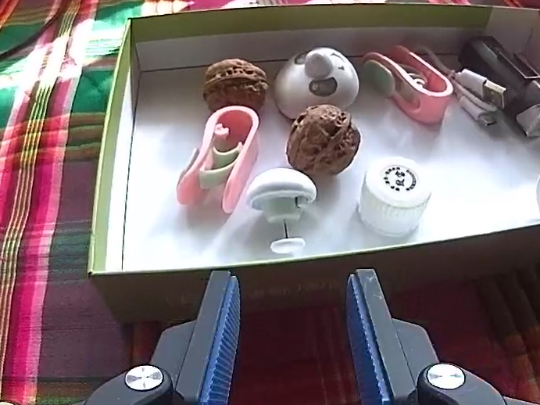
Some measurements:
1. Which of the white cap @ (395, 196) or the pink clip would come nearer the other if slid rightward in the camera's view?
the pink clip
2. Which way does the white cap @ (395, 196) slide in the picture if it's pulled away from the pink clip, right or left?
right
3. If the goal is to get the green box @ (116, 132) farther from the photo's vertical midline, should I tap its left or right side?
right
